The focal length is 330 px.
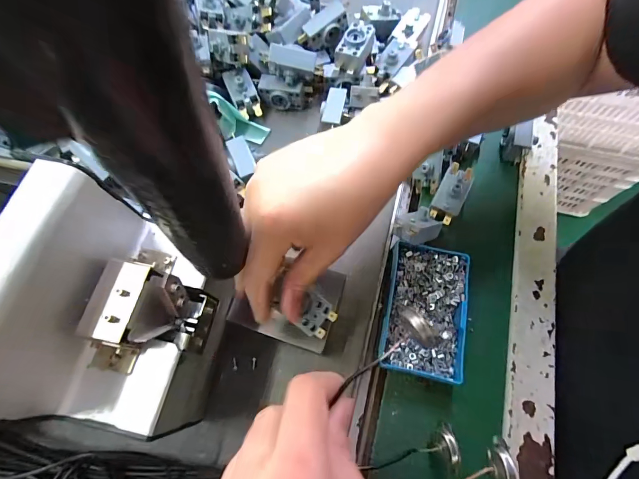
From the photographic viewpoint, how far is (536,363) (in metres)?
0.286

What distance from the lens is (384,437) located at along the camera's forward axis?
26.6 cm

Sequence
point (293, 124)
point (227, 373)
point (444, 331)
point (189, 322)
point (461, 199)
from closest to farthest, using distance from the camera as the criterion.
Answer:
point (189, 322) < point (227, 373) < point (444, 331) < point (461, 199) < point (293, 124)

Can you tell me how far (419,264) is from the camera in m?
0.304

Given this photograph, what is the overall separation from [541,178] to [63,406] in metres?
0.455

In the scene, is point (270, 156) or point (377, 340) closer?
point (270, 156)

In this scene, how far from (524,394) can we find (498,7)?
65.5 cm

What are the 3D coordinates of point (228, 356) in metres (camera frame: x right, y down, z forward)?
(-0.075, 0.096, 0.267)

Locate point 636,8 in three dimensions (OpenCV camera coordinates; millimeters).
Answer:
(200, -145, 205)

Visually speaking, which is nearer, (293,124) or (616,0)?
(616,0)

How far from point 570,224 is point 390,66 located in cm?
104.1

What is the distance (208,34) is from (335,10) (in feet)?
0.442

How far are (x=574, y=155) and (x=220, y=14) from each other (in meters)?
0.951

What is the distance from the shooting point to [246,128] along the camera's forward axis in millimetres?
345

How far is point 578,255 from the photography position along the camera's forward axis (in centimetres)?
29.9

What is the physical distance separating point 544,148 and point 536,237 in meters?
0.114

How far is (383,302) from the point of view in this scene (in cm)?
29.9

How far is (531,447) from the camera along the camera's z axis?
0.263 metres

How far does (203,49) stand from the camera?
0.332 meters

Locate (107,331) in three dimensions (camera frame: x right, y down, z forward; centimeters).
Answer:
(-11.6, 5.0, 17.7)

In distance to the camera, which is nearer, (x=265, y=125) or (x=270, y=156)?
(x=270, y=156)

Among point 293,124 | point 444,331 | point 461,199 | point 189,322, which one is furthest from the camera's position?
point 293,124

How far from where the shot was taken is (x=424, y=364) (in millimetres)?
281
